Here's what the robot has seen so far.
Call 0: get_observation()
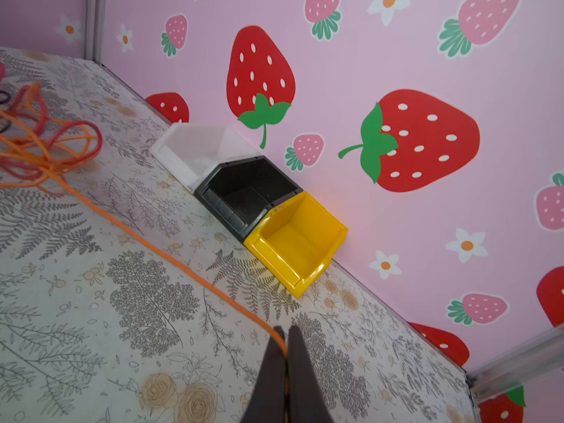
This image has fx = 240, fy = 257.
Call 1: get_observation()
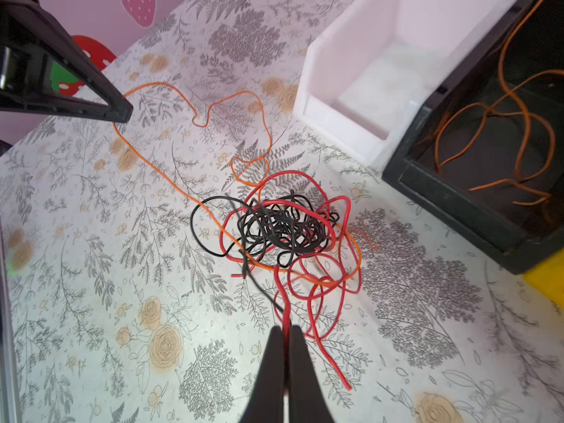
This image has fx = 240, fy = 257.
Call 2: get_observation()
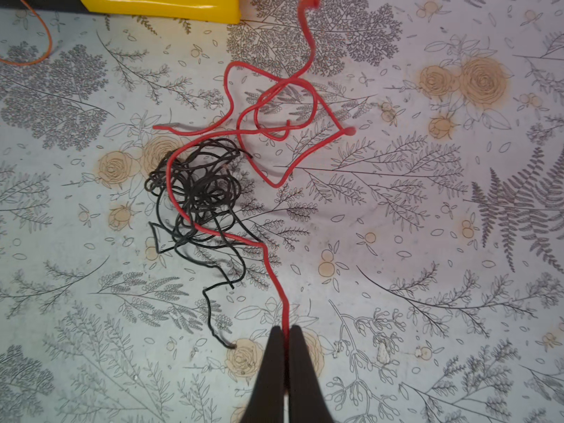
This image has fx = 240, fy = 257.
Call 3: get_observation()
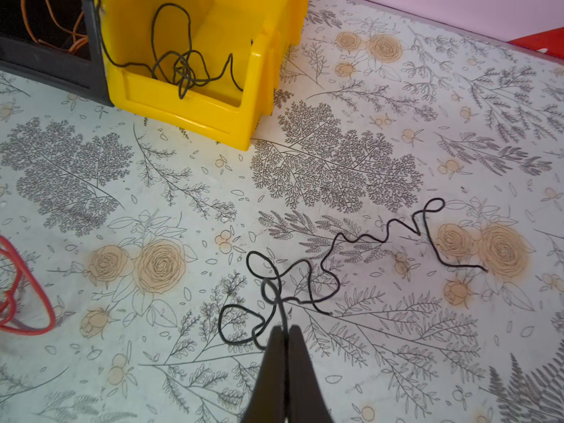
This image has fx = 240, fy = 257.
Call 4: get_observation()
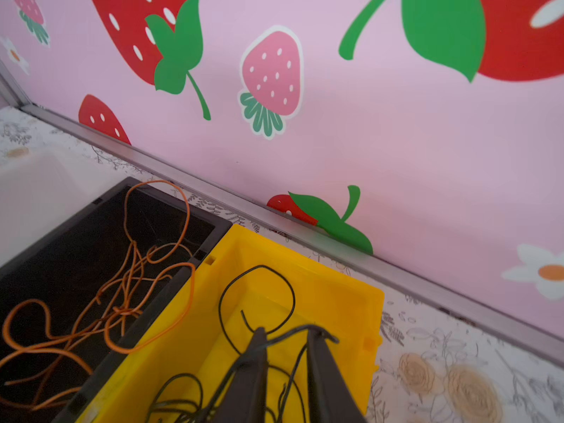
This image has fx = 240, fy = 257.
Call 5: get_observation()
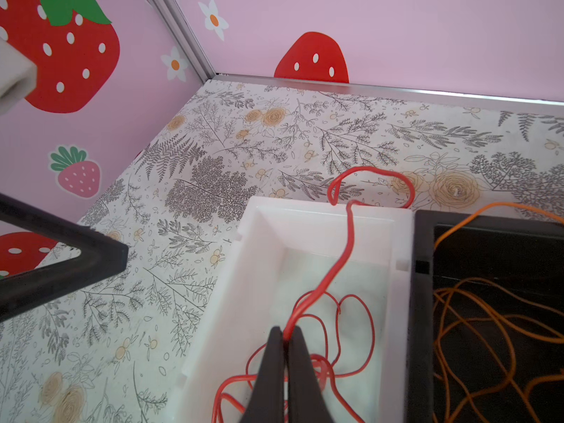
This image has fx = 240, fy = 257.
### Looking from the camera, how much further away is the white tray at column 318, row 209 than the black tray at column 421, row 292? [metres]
~0.054 m.

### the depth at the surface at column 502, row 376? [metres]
~0.153 m.

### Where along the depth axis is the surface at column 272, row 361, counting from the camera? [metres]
~0.075 m.

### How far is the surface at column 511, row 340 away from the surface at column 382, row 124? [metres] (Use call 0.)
~0.454 m.

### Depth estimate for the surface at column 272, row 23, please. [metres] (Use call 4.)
~0.188 m.

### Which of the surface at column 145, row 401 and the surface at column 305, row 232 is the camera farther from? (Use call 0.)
The surface at column 305, row 232.

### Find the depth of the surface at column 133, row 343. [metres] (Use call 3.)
~0.174 m.

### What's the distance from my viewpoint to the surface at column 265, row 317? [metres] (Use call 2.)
~0.186 m.

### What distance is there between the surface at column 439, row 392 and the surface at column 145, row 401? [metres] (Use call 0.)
~0.446 m.

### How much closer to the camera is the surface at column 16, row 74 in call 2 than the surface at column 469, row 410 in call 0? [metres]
0.194 m.

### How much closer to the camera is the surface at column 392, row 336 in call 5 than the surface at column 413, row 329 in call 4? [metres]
0.092 m.

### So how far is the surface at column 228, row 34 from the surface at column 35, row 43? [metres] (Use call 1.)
~0.308 m.

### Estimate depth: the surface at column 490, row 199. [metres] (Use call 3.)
~0.209 m.

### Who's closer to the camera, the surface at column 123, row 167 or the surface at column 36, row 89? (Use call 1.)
The surface at column 36, row 89.

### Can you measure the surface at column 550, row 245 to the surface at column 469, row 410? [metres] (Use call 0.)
~0.291 m.

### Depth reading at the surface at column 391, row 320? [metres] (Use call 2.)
~0.183 m.

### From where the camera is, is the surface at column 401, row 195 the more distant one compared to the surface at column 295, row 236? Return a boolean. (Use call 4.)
False

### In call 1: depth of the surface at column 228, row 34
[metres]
~0.400 m.

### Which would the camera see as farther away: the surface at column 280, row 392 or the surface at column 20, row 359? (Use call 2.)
The surface at column 20, row 359.

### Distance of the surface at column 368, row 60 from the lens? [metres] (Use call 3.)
~0.252 m.

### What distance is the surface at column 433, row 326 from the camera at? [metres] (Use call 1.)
~0.197 m.

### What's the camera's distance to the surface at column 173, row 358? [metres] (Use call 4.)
~0.155 m.

